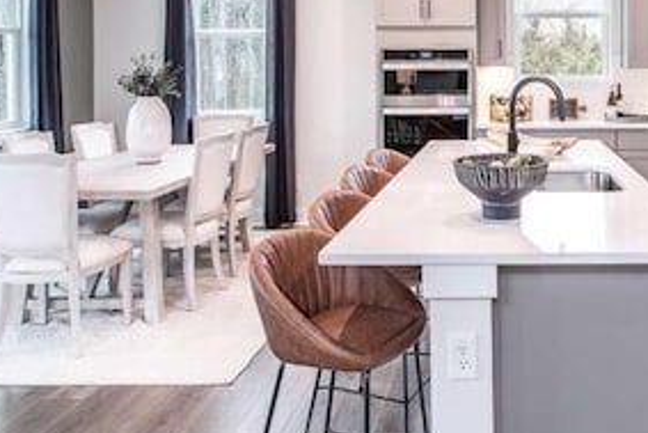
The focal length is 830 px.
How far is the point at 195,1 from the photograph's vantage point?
701cm

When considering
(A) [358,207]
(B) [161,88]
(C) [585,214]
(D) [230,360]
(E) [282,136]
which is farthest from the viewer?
(E) [282,136]

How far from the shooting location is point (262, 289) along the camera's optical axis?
218 cm

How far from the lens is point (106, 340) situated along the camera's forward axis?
4428 mm

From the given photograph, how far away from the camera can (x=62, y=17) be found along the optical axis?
6795 mm

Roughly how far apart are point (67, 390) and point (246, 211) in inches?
80.2

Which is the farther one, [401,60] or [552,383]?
[401,60]

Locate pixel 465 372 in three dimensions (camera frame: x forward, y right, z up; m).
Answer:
(2.07, 0.36, -0.38)

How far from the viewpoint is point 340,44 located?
6817 millimetres

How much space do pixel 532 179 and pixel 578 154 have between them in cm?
198

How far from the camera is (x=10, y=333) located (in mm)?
4651

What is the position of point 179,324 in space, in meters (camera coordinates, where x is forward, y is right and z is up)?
(4.61, -0.72, -0.55)

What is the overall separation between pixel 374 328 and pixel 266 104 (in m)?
4.74

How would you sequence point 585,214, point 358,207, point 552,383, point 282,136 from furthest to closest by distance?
point 282,136 → point 358,207 → point 585,214 → point 552,383

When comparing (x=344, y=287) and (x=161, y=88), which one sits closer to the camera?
(x=344, y=287)

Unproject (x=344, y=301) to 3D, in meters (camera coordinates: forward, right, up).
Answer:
(2.63, 0.07, -0.26)

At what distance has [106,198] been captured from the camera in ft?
14.5

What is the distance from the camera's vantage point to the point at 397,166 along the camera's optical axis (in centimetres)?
437

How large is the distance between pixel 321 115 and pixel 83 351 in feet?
10.6

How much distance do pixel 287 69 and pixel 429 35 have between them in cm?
120

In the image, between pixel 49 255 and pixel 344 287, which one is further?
pixel 49 255

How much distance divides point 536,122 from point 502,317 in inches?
188

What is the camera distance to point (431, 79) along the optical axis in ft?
20.3
